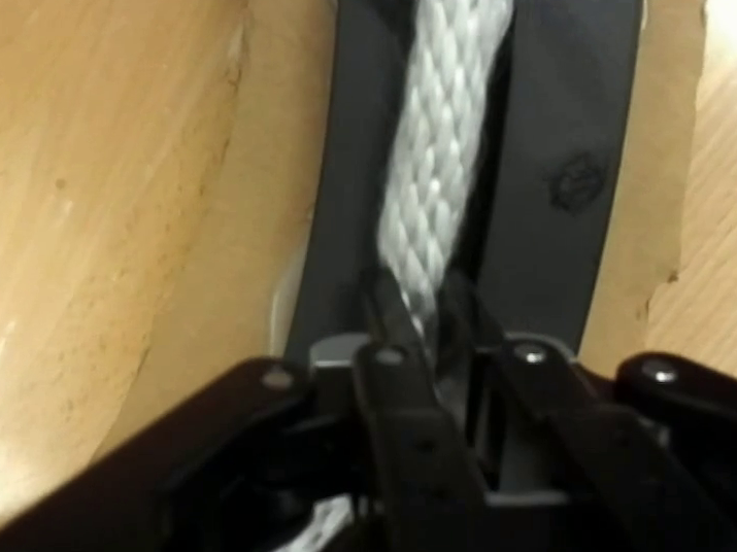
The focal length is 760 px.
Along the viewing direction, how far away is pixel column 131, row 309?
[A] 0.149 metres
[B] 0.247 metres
[B] 0.247 metres
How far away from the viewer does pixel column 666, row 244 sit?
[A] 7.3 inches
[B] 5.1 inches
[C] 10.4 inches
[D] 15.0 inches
[A] 7.3 inches
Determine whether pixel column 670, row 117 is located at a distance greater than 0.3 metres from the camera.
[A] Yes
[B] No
[B] No
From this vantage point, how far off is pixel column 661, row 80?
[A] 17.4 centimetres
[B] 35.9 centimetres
[A] 17.4 centimetres
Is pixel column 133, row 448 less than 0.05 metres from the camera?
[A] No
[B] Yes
[A] No
